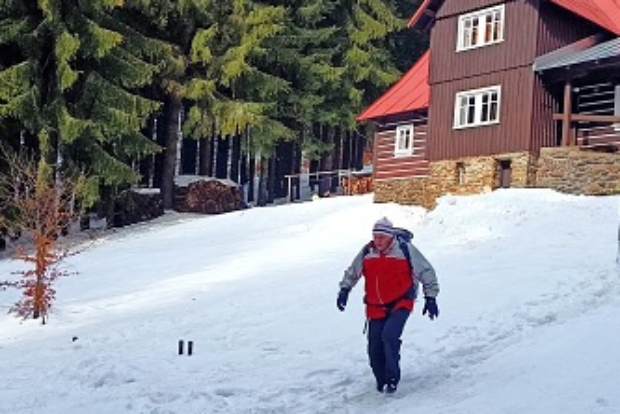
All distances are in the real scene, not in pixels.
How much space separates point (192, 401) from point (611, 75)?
19.3 m

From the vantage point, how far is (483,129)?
24736mm

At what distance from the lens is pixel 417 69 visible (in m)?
32.3

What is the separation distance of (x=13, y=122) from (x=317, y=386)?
62.6 feet

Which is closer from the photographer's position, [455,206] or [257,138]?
[455,206]

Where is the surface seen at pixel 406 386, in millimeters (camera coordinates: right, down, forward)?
(1007, 1868, 8447)

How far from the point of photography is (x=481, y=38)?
2526cm

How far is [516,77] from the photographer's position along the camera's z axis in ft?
78.9

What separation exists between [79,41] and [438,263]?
14.8m

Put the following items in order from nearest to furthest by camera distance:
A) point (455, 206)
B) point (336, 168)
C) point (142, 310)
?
point (142, 310)
point (455, 206)
point (336, 168)

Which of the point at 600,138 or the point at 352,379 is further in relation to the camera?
the point at 600,138

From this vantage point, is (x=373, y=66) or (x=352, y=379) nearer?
(x=352, y=379)

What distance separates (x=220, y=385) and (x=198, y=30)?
80.0 feet

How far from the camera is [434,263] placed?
15.2 meters

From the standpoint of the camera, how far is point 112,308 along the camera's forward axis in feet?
46.4

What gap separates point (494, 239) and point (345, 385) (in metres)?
8.93

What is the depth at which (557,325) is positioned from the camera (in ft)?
33.2

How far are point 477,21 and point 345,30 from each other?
1175cm

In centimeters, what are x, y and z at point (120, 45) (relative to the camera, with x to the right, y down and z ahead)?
(-618, -529, 2793)

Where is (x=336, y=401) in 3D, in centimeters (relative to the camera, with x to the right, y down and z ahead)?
(26, 194, 816)

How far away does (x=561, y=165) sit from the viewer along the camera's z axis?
2114 cm

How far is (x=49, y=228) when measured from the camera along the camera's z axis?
14081 mm

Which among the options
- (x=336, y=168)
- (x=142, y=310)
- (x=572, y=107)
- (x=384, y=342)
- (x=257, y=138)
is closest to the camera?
(x=384, y=342)
